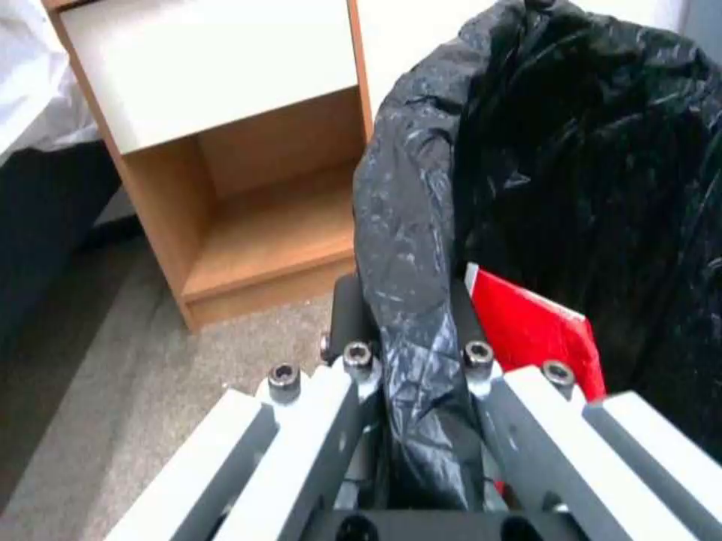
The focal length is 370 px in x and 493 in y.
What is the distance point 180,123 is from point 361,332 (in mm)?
529

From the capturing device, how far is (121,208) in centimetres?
98.2

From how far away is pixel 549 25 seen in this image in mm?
151

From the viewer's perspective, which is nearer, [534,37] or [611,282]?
[534,37]

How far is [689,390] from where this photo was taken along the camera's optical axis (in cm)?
19.5

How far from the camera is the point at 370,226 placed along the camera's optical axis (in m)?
0.11

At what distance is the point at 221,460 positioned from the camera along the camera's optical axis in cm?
6.9

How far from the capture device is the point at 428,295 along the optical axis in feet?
0.30

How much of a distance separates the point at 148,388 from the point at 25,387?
27.5cm

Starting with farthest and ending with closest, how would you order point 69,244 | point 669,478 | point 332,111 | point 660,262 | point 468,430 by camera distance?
1. point 332,111
2. point 69,244
3. point 660,262
4. point 468,430
5. point 669,478

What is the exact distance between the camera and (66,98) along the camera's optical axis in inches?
20.48

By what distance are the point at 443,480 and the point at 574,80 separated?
15.4cm

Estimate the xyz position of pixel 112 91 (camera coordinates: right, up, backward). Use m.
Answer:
(-0.344, 0.186, -0.502)

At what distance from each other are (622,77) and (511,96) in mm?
51

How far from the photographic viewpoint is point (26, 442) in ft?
1.95

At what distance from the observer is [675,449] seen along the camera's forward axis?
0.07 metres

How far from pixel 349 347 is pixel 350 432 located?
18 mm

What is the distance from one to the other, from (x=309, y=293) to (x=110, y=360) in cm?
38.7

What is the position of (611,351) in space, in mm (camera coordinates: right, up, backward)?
(152, -37, -221)

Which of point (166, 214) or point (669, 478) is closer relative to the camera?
point (669, 478)

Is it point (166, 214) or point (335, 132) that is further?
point (335, 132)

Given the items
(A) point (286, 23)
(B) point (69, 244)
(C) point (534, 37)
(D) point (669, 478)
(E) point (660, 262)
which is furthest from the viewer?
(B) point (69, 244)

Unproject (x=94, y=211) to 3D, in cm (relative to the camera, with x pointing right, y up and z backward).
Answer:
(-46.4, 7.7, -63.1)
